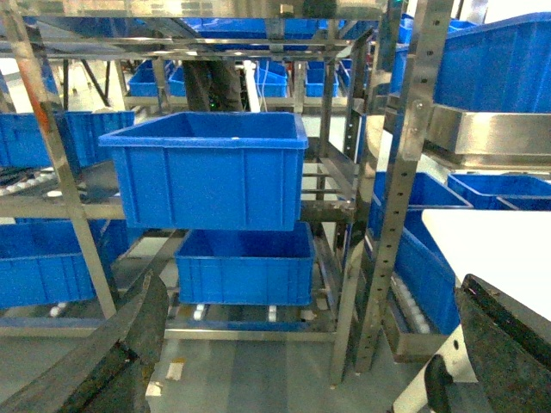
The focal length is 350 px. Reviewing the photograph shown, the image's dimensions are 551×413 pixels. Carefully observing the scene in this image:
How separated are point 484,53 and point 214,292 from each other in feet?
2.920

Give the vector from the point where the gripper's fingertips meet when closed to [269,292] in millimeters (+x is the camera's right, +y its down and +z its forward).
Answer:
(-53, 213, 952)

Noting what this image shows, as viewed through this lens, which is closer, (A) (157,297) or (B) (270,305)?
(A) (157,297)

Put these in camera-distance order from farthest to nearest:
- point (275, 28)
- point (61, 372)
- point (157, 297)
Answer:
point (275, 28) > point (157, 297) > point (61, 372)

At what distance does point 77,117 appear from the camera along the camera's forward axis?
1.035 meters

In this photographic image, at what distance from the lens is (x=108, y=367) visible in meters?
0.070

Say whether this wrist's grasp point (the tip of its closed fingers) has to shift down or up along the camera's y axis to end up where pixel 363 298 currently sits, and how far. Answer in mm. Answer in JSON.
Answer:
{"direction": "down", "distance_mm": 218}

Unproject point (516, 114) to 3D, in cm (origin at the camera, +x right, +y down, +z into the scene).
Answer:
(38.6, -16.6, 58.1)

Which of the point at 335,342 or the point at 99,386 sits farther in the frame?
the point at 335,342

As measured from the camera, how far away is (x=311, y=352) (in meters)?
1.229

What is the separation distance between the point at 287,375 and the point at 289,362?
0.050 meters

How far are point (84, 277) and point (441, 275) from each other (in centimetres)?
100.2

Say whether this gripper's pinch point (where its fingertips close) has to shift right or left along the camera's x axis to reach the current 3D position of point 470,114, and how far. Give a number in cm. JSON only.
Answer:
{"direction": "right", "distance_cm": 30.0}

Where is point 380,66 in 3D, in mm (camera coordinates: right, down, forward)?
(176, -273, 643)

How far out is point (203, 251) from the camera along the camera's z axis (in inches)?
48.42

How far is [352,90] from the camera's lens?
1223mm

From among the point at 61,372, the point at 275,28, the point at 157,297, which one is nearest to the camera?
the point at 61,372

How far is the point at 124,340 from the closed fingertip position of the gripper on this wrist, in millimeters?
50

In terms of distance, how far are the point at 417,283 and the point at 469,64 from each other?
1.826 feet

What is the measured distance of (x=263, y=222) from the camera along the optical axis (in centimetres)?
63.7

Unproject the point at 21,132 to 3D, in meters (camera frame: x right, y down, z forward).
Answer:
(-0.777, -0.243, 1.033)

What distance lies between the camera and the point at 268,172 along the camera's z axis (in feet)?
1.945

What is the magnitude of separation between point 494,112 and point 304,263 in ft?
1.961

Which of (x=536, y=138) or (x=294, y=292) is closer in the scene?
(x=536, y=138)

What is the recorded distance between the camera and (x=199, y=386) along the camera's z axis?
1.112 m

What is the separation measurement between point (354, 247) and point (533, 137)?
41.1cm

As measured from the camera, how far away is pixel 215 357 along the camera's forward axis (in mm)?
1207
